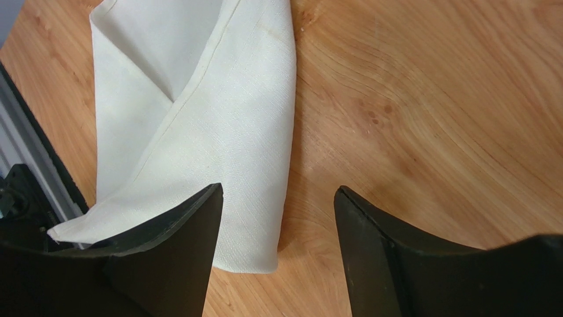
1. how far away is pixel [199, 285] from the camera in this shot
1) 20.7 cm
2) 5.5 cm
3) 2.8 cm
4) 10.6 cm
4
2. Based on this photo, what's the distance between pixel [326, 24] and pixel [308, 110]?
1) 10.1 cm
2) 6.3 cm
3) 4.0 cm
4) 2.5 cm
2
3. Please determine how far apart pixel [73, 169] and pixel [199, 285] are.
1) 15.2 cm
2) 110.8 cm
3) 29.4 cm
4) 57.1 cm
3
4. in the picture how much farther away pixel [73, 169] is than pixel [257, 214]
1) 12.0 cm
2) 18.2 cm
1
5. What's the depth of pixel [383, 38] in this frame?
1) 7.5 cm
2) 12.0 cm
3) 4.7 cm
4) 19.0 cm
4
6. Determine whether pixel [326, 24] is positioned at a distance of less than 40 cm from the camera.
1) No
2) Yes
2
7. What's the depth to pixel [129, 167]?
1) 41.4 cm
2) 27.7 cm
2
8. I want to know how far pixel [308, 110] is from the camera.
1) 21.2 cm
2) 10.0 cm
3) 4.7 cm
1
